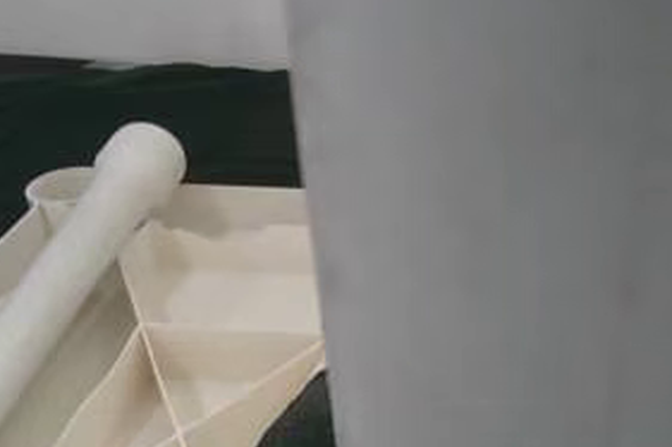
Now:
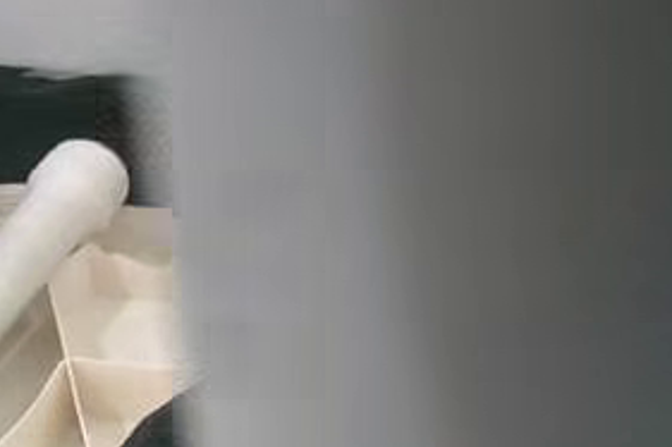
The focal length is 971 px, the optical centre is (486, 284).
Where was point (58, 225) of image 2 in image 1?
[125, 203]
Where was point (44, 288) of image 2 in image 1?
[115, 261]
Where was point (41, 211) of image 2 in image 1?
[110, 191]
